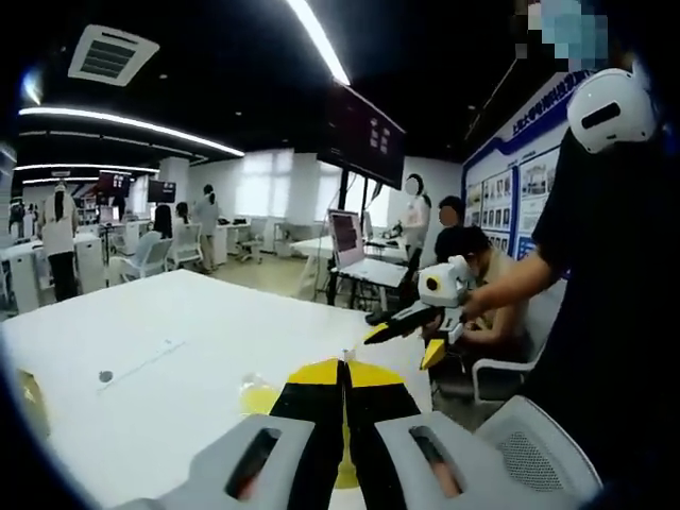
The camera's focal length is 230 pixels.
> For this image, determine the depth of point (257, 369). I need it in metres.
The camera is 0.405 metres from point (257, 369).
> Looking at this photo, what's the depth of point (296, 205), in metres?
Its depth is about 4.866 metres.
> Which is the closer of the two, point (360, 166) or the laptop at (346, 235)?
That would be point (360, 166).
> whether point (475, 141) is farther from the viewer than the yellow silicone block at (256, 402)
Yes.
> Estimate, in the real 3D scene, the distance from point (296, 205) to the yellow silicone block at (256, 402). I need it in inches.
Roughly 191.8 inches.
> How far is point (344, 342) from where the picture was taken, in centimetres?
55.8 centimetres from the camera.
